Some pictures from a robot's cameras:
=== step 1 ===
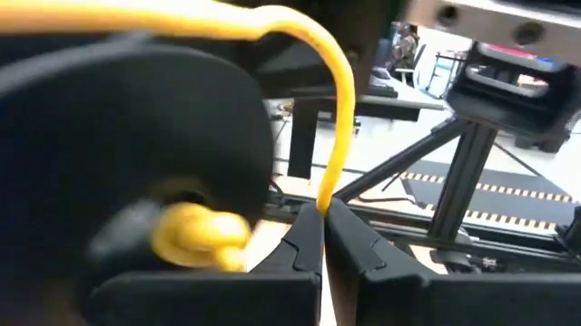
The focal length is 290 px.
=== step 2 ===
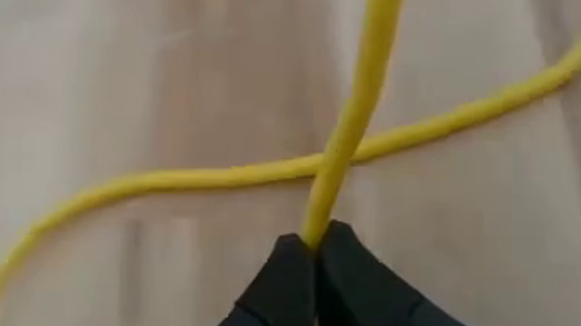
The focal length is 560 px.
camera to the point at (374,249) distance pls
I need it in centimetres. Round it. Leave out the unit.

12

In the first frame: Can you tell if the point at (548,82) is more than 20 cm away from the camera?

no

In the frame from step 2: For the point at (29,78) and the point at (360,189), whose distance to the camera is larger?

point at (29,78)

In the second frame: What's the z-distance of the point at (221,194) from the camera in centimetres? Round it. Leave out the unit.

14

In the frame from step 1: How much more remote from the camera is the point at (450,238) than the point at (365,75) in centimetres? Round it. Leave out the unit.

39

